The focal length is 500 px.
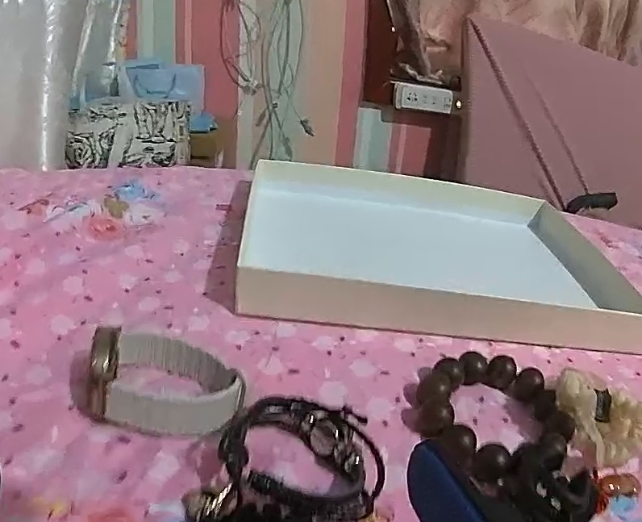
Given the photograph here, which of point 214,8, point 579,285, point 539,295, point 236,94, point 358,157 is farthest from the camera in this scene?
point 358,157

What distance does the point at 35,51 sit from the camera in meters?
0.526

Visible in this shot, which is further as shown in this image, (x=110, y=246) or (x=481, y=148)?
(x=481, y=148)

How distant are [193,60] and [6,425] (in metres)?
1.064

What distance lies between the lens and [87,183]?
0.475 m

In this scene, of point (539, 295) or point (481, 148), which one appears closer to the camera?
point (539, 295)

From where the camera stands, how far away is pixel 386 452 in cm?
22.0

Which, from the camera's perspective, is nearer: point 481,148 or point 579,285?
point 579,285

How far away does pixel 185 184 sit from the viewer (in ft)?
1.607

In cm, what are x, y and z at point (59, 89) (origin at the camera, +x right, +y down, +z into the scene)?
(-33.4, -23.9, 57.2)

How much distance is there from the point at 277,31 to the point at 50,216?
868 mm

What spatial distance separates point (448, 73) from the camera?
115.3 cm

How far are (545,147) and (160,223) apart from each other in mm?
1037

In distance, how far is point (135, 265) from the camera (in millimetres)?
339

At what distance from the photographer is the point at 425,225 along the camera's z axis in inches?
19.18

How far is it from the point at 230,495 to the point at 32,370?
0.134m

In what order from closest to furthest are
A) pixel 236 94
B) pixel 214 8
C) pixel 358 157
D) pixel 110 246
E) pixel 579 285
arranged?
pixel 110 246
pixel 579 285
pixel 214 8
pixel 236 94
pixel 358 157

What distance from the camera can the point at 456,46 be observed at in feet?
3.699

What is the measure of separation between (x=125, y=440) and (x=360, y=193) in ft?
1.223

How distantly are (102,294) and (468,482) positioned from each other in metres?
0.271

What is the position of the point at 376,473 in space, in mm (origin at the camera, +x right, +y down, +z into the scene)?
(28, 93, 207)

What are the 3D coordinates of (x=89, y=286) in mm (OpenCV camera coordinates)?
(-151, 15, 302)

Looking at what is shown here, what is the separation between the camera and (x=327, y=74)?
1.134 m
